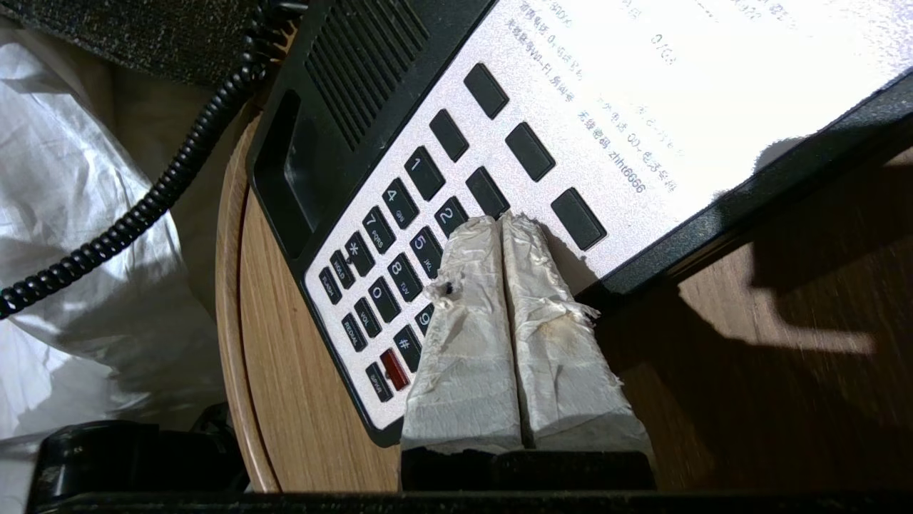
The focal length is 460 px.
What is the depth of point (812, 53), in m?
0.080
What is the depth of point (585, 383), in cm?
7.8
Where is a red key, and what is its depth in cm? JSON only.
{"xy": [388, 358], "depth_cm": 16.7}
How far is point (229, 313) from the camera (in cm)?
29.5
